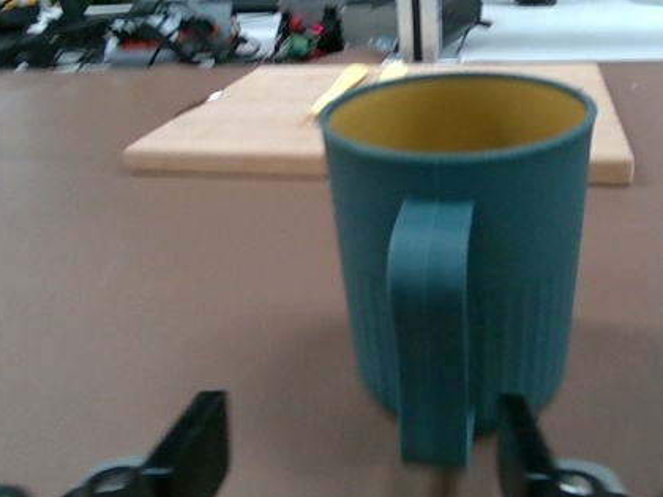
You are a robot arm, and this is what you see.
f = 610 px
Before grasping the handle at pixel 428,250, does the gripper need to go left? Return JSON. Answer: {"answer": false}
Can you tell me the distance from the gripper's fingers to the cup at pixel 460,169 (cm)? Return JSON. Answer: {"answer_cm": 7.8}
